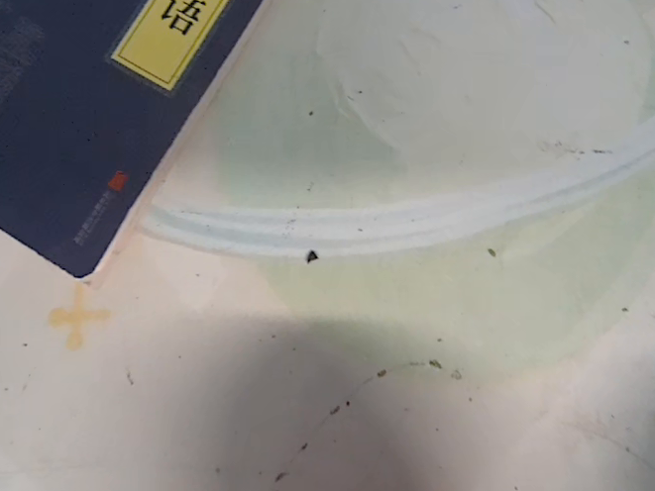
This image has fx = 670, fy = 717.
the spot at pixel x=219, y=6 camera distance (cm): 26.9
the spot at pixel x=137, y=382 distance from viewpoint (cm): 26.0
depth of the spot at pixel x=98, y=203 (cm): 25.3
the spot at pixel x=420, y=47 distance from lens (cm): 28.0
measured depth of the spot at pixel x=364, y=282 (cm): 26.8
